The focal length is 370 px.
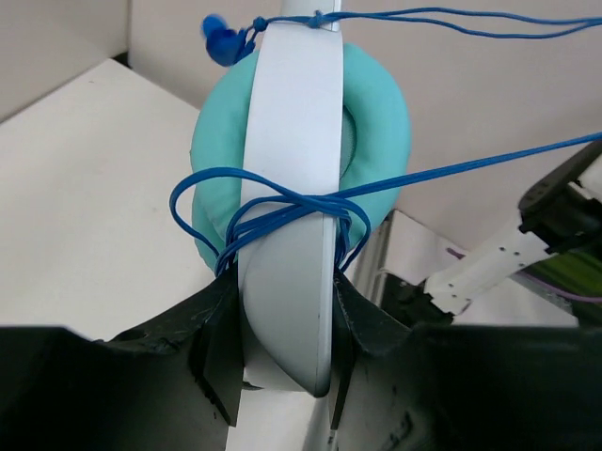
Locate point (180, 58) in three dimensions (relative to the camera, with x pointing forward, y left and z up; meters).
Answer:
(0.825, 0.272, 0.383)

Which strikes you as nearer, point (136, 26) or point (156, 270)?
point (156, 270)

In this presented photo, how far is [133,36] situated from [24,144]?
359 millimetres

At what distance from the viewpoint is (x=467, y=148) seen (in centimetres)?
75.5

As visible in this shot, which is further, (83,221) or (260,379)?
(83,221)

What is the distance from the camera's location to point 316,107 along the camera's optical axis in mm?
109

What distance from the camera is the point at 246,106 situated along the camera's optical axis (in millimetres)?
119

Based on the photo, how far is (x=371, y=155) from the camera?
12.4 centimetres

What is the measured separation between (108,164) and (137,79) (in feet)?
0.85

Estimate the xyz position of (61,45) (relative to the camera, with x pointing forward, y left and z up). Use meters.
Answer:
(0.668, 0.438, 0.335)

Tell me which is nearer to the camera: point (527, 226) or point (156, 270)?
point (527, 226)

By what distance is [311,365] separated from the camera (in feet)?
0.33

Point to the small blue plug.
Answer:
[222,42]

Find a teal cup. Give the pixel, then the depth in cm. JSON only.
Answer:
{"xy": [376, 122], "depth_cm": 12.2}

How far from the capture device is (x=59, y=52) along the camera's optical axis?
67.4 cm

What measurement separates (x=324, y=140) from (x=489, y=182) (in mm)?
804

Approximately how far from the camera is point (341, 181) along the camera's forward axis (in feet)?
0.42

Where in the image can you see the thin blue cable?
(273,208)

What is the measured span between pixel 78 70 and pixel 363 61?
2.718 feet

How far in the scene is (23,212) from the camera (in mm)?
572
